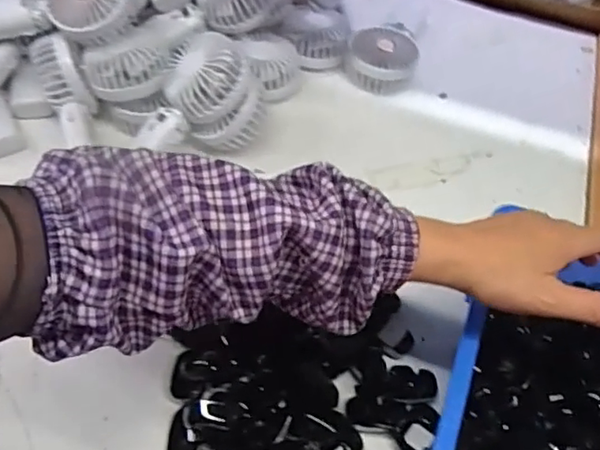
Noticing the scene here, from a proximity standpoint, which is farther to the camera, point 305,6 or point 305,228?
point 305,6

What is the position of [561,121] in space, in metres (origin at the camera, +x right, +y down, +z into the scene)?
(0.317, -0.126, 0.703)

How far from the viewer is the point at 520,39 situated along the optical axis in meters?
0.818

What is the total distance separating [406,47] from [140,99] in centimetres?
33.1

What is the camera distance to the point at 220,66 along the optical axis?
1.845ft

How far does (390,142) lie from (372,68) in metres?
0.089

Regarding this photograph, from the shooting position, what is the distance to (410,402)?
0.473m

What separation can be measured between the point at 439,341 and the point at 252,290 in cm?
25.2

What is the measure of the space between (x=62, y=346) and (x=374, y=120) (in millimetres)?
486

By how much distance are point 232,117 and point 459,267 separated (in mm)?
307

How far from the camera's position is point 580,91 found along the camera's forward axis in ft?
2.438

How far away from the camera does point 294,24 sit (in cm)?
71.5

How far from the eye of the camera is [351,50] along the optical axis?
707 mm

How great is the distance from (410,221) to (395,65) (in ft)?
1.271

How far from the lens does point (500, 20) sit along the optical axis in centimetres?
85.0

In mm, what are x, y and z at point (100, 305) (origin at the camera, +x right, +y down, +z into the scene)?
(-101, 41, 295)

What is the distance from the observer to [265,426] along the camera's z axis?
1.452 feet

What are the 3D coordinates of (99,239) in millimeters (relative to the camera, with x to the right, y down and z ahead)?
(-99, 7, 287)

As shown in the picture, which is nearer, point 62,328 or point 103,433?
point 62,328

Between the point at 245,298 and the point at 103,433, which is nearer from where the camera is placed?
the point at 245,298

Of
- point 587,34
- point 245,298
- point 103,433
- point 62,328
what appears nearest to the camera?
point 62,328

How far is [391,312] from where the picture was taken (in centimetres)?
52.5

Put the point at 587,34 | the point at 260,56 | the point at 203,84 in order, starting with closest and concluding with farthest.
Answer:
the point at 203,84 < the point at 260,56 < the point at 587,34
